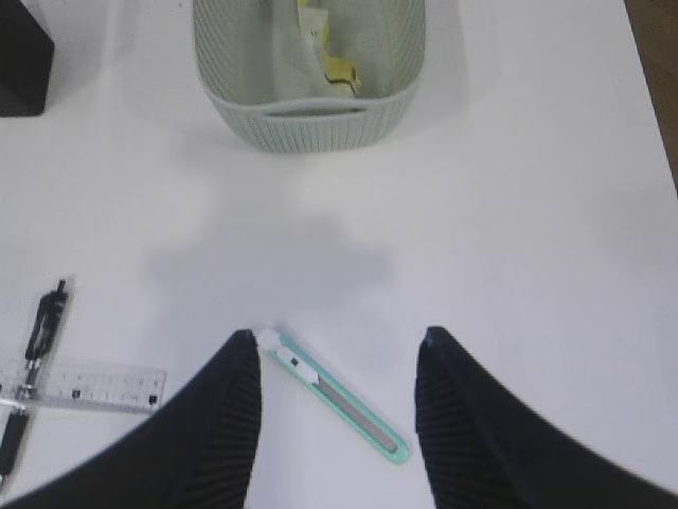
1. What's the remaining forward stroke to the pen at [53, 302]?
8.6 inches
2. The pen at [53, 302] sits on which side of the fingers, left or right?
Left
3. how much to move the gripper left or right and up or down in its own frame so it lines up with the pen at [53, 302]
7.6 inches to the left / 4.8 inches down
